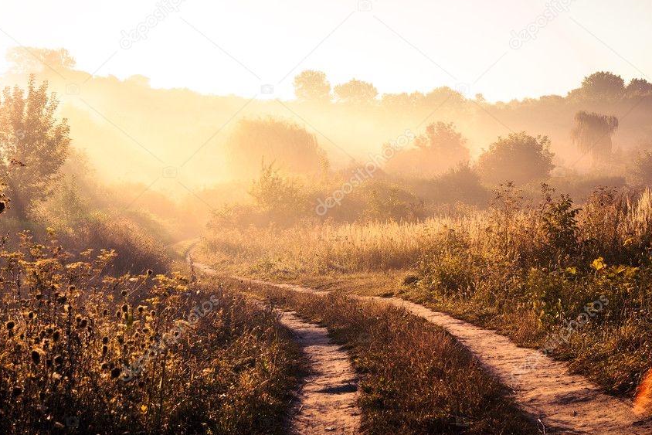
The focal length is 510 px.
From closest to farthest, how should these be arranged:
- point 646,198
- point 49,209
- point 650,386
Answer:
1. point 650,386
2. point 646,198
3. point 49,209

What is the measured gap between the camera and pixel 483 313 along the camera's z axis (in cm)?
1081

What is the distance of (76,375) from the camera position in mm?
5295

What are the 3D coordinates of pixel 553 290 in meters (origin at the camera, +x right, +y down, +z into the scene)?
(4.37, 1.39, 9.91)

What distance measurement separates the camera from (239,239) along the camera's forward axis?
109 feet

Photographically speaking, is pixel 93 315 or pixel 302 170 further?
pixel 302 170

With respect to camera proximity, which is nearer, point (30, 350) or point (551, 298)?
point (30, 350)

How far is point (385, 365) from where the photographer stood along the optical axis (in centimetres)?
784

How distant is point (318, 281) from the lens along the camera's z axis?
18843mm

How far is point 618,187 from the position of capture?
134 ft

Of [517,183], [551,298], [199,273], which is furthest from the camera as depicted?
[517,183]

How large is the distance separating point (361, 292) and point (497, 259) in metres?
4.68

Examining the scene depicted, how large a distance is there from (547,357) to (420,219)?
24.4 meters

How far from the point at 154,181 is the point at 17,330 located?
184 ft

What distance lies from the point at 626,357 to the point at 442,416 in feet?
9.00

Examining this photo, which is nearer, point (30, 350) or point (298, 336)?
point (30, 350)

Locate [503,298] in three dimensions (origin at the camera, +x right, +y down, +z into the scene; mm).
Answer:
(3805, 1740, 11064)

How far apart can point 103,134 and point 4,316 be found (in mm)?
75104

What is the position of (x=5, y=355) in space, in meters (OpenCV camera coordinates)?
(-2.97, 1.28, 4.75)

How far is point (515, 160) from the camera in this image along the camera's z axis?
51.6 meters

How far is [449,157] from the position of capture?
62.5 metres

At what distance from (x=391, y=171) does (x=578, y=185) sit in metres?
18.1

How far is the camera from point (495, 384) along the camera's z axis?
674 cm
